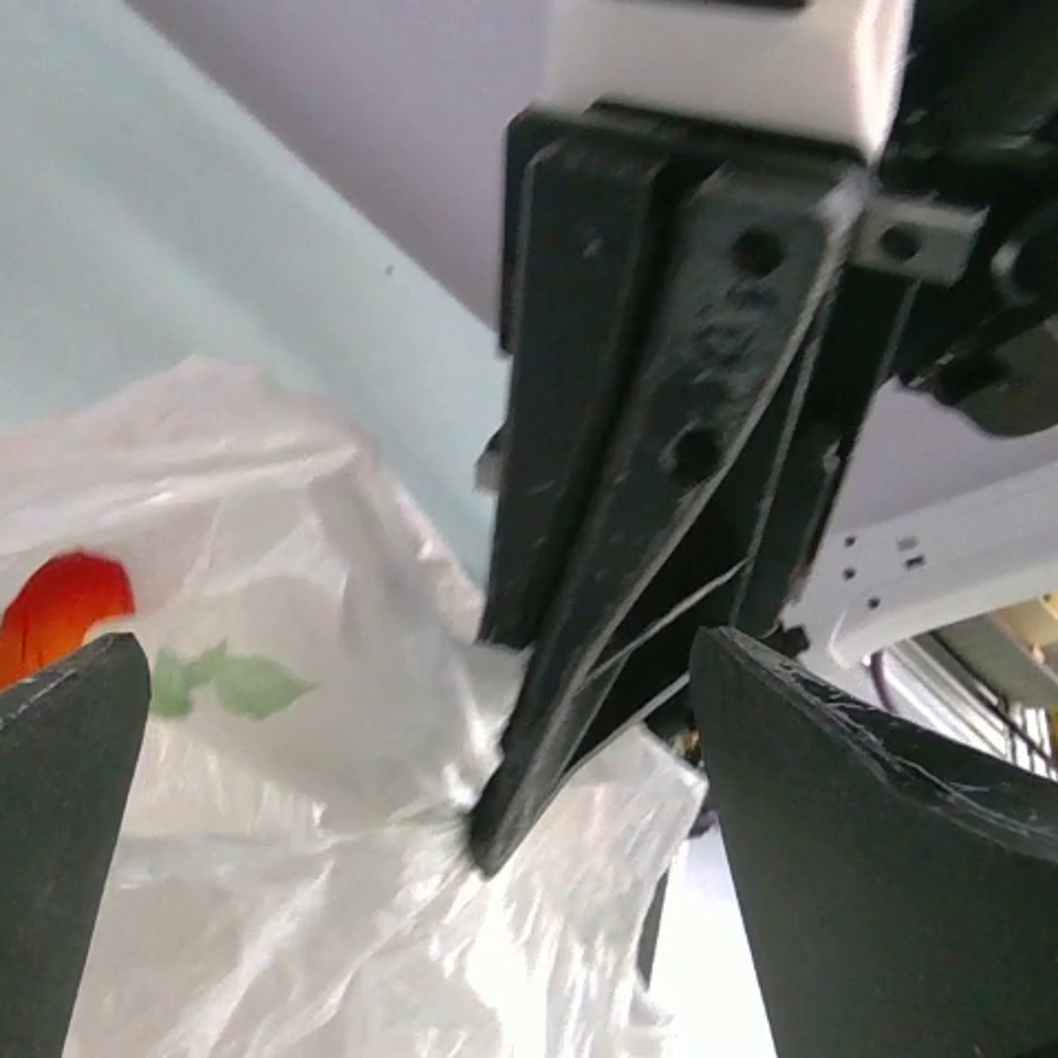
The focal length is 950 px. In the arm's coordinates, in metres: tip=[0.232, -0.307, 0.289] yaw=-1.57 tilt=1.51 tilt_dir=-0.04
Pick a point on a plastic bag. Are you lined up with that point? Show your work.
Plastic bag: pixel (305, 935)
Spot straight below the gripper: (348, 701)
Offset right in the picture: about 0.007 m (as if seen from straight overhead; perspective puts the point's pixel left of the landing spot)
Offset up in the picture: about -0.034 m
Picture right, in the arm's axes = (cos(yaw), sin(yaw)) = (cos(-1.57), sin(-1.57)) = (0.001, -1.000)
Picture up, in the arm's axes = (-sin(yaw), cos(yaw)) = (1.000, 0.001)
Move = offset right * picture right + offset up * picture up = 0.007 * (0.001, -1.000) + (-0.034) * (1.000, 0.001) = (-0.034, -0.007) m
Target = tip + move = (0.232, -0.307) + (-0.034, -0.007) = (0.198, -0.314) m
Length of the move = sqrt((-0.034)^2 + (-0.007)^2) = 0.035 m
Lined up (within 0.02 m)? 0.035 >= 0.02, so no
